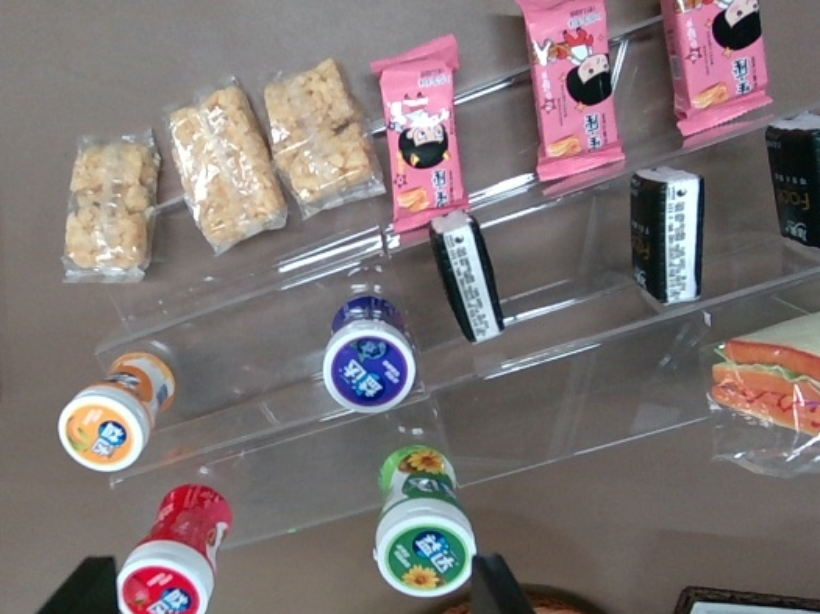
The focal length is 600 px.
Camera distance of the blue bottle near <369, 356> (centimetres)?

Close to 35.4 cm.

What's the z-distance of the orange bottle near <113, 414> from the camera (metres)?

The depth is 0.376 m.

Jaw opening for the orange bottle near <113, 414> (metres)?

About 0.049 m, judging by the image.

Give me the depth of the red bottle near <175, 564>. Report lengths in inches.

The camera is 13.4 in from the red bottle near <175, 564>.

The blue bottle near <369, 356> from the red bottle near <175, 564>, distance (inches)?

6.4 in

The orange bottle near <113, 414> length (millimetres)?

Estimated 95 mm.

